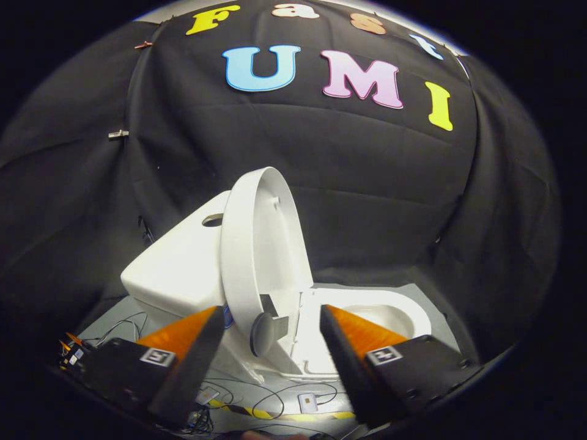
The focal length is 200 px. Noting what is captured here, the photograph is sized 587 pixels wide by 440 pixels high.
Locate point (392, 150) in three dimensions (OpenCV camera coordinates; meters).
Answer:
(0.441, -0.345, 0.729)

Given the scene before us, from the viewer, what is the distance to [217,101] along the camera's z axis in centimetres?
62.3

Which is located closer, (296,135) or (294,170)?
(296,135)

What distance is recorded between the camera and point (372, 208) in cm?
88.5

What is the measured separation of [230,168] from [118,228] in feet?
2.196

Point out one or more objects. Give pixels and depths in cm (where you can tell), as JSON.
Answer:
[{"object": "grey hinge knob", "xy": [263, 333]}, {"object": "bowl", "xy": [379, 315]}, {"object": "lid", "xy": [261, 244]}, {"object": "light floor", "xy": [429, 305], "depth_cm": 86.3}, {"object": "tank", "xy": [178, 269]}]

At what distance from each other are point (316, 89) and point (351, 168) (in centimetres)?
41.5

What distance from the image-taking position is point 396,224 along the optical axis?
930mm

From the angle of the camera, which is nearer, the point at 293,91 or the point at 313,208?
the point at 293,91

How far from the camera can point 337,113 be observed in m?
0.662

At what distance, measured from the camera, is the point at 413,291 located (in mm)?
1012

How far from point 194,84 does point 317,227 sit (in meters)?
0.975

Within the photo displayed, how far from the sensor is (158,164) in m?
0.733

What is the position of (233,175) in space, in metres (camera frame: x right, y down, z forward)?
(-0.255, -0.222, 0.806)

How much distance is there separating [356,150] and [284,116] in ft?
1.083

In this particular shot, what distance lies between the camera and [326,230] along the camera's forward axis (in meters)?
0.968

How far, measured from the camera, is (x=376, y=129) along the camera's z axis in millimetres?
686

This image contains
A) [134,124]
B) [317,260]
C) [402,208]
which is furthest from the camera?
[317,260]
